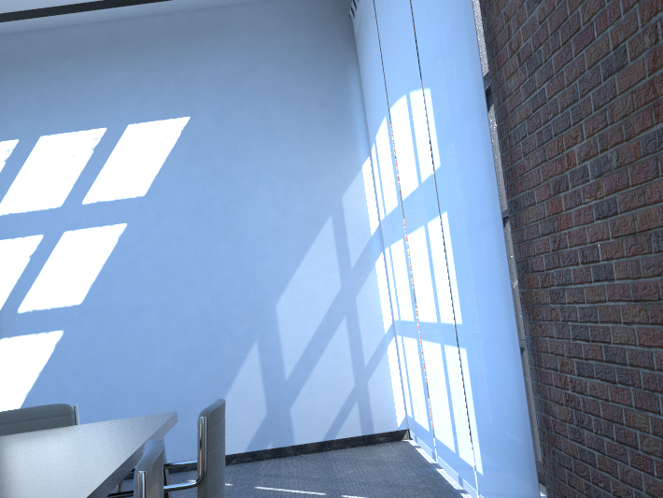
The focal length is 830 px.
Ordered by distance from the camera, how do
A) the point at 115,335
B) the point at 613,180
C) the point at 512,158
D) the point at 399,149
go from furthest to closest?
1. the point at 115,335
2. the point at 399,149
3. the point at 512,158
4. the point at 613,180

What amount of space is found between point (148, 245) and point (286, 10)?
239 cm

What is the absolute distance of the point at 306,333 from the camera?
23.8 feet

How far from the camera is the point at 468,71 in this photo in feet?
12.3

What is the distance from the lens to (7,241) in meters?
7.16

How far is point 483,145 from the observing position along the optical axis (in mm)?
3651

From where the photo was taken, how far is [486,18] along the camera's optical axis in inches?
144

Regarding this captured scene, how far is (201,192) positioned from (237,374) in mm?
1623

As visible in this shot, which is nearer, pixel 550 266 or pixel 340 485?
pixel 550 266

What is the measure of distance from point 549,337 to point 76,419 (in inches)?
110

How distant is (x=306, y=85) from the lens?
24.3 feet

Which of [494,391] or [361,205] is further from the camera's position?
[361,205]

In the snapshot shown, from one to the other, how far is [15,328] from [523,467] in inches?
198

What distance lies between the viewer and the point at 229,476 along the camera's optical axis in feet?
21.7

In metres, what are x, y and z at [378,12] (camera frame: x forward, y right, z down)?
(5.96, 0.33, -1.65)

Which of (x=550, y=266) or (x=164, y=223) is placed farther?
(x=164, y=223)

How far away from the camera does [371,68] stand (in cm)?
667

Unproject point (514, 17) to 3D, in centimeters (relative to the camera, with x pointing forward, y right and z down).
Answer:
(327, 70, -88)

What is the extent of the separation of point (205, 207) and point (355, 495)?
3.03 m

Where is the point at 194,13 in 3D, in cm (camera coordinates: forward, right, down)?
(741, -120, -206)

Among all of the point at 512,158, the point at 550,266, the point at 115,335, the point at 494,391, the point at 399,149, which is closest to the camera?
the point at 550,266

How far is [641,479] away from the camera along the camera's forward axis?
2.57m

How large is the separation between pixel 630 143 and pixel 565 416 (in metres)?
1.26
